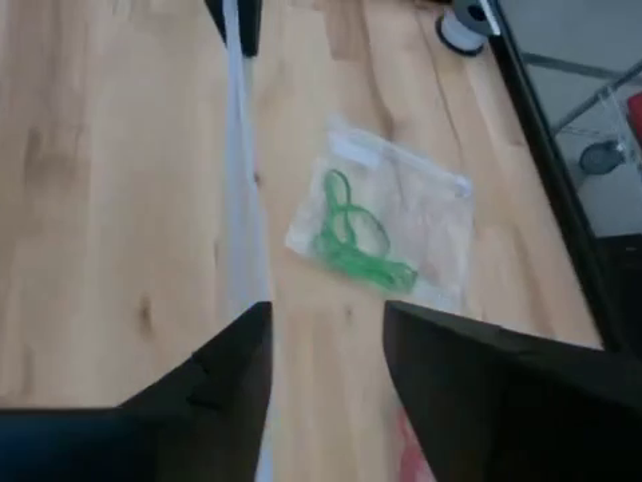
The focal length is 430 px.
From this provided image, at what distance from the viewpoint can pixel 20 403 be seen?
0.239m

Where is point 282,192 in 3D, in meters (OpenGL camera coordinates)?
(-0.033, 0.041, -0.364)

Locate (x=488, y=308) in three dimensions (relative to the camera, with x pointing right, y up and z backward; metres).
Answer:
(0.147, -0.060, -0.396)

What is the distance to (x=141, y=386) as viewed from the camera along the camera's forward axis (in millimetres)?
267

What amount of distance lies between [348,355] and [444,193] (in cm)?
19.5

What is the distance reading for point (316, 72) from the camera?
43.4 cm

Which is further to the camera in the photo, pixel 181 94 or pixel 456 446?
pixel 181 94

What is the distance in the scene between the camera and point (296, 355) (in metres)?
0.313

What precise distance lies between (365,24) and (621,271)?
0.554 meters

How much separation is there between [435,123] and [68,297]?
381mm

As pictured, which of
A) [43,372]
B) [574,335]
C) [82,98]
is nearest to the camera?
[43,372]

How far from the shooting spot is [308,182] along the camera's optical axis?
378 mm

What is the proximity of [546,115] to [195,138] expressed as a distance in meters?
0.397

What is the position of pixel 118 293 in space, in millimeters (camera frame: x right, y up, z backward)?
(-138, -36, -284)

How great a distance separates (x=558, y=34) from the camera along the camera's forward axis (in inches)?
84.36

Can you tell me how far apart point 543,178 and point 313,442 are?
377 millimetres

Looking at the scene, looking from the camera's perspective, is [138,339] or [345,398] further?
[345,398]

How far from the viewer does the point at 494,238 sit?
433mm

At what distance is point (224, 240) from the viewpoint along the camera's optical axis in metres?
0.328

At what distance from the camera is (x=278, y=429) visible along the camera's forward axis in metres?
0.289

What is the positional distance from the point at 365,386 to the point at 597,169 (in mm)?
1760

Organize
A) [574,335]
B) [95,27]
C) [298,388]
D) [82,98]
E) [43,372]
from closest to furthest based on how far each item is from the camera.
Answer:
[43,372] → [298,388] → [82,98] → [95,27] → [574,335]

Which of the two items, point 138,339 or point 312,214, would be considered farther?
point 312,214
